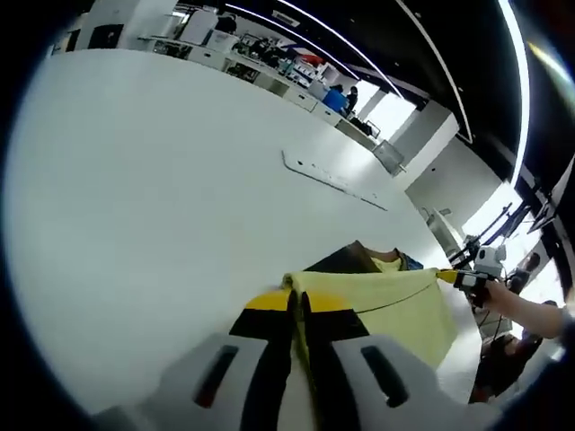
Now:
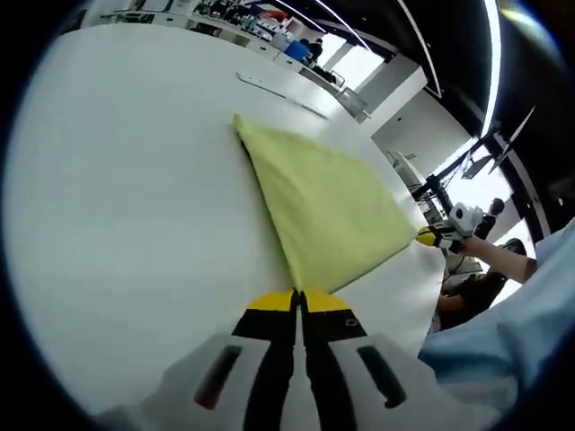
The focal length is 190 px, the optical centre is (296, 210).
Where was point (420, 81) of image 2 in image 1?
[453, 128]
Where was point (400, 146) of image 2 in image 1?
[434, 200]
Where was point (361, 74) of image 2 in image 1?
[395, 122]
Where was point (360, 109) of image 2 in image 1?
[397, 163]
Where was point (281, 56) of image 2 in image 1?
[319, 106]
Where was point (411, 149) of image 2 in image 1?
[446, 203]
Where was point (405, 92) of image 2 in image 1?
[439, 141]
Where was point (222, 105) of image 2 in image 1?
[265, 250]
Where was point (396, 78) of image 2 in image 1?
[430, 126]
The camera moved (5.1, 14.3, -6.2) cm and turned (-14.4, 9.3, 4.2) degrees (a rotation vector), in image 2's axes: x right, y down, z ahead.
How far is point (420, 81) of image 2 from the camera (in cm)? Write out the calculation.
Match in image 1: (453, 128)
Lens distortion: too large to triangulate
Depth ~ 293.1 cm
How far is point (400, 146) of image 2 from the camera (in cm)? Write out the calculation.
Match in image 1: (434, 200)
Lens distortion: too large to triangulate
Depth ~ 424.5 cm
